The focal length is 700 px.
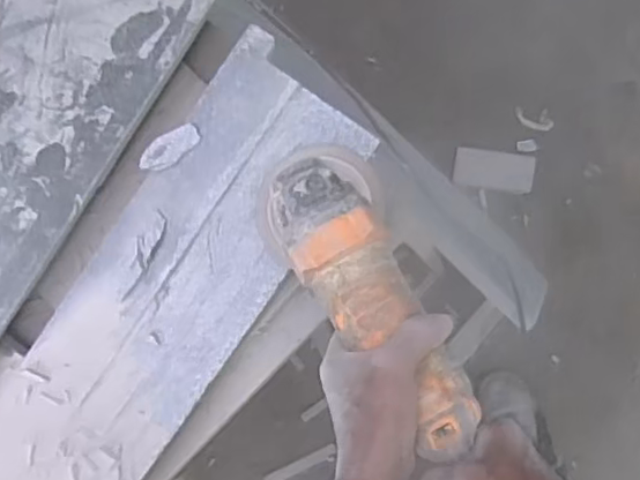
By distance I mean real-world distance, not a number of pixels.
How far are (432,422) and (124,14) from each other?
439 mm

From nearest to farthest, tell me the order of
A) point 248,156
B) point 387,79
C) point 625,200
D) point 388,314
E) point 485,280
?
point 388,314 < point 248,156 < point 485,280 < point 625,200 < point 387,79

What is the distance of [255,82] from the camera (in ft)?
2.031

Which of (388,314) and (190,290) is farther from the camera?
(190,290)

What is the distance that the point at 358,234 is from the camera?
1.642 feet

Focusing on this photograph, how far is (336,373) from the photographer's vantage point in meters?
0.489

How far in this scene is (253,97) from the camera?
2.034 feet

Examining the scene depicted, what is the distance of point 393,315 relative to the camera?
48.3 centimetres

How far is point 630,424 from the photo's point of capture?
1240mm

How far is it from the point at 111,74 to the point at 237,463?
948 millimetres

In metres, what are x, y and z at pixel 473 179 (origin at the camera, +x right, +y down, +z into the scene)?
(0.292, -0.113, 1.322)

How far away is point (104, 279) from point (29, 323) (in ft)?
0.301

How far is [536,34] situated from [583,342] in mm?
601

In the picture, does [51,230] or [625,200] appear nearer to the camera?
[51,230]

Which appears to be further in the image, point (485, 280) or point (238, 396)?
point (485, 280)

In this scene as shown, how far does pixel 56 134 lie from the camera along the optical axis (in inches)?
25.25

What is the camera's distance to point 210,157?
0.625m

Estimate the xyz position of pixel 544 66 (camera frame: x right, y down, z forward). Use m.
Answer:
(0.435, -0.332, 1.348)

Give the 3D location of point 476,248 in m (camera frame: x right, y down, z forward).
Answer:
(0.211, 0.012, 0.927)

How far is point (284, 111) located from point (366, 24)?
899mm

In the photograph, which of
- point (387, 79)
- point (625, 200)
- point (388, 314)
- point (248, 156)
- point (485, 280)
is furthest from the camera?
point (387, 79)

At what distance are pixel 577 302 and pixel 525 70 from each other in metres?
0.461

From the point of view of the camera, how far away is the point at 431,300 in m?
1.288
